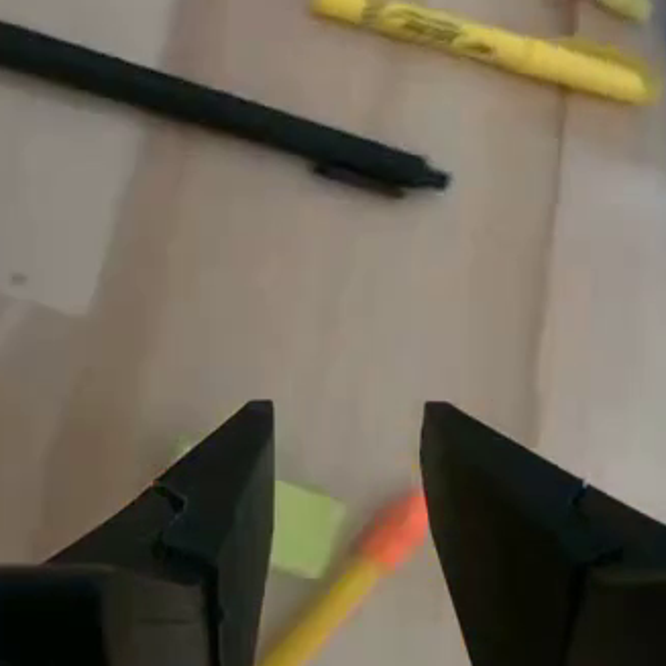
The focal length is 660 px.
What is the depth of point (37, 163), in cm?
15.7
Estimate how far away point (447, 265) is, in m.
0.203
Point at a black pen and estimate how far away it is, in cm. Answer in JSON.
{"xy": [178, 100], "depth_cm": 16.8}
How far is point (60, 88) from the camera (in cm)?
16.2
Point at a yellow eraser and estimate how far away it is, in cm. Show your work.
Location: (302, 530)
Edge pixels: (303, 574), (311, 489)
Apparent size = sqrt((311 - 303)^2 + (574 - 489)^2) = 85 px
Physical size: about 2.1 cm
Distance = focal length * physical size / apparent size = 660 * 2.1 / 85 = 16.3 cm
